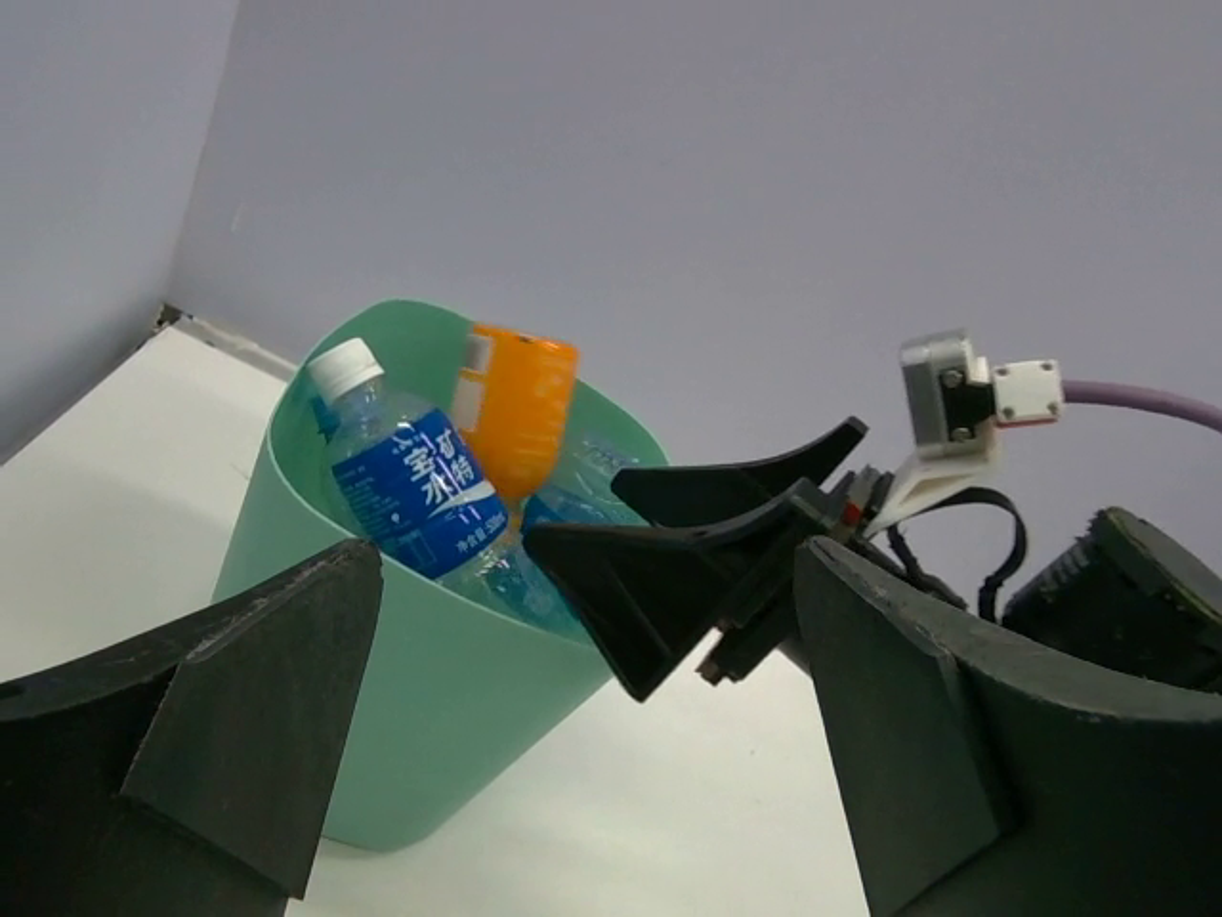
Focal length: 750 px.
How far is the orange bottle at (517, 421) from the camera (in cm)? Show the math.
Physical size ≈ 5.9 cm
Edges: (451, 405), (563, 432)
Apparent size = √((563 - 451)² + (432 - 405)²) = 115 px
Depth = focal length × physical size / apparent size = 750 × 5.9 / 115 = 38.5 cm
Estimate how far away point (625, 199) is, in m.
0.647
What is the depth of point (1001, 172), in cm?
61.9
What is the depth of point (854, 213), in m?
0.644
